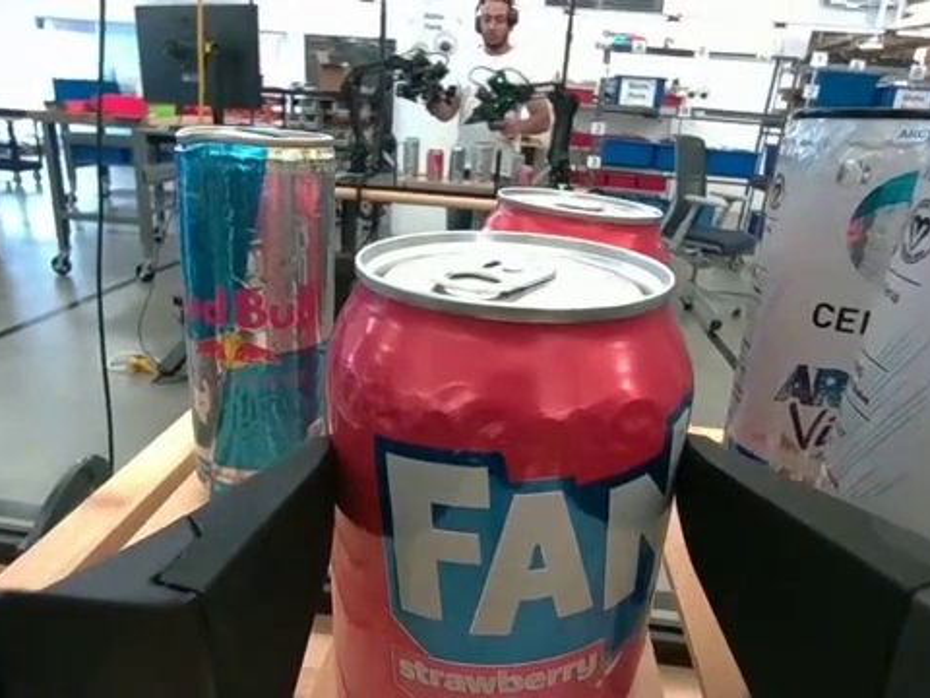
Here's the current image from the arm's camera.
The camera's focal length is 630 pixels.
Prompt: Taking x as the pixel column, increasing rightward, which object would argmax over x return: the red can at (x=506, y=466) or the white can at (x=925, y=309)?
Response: the white can

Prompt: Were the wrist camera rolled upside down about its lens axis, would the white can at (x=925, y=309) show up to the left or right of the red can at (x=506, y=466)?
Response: left

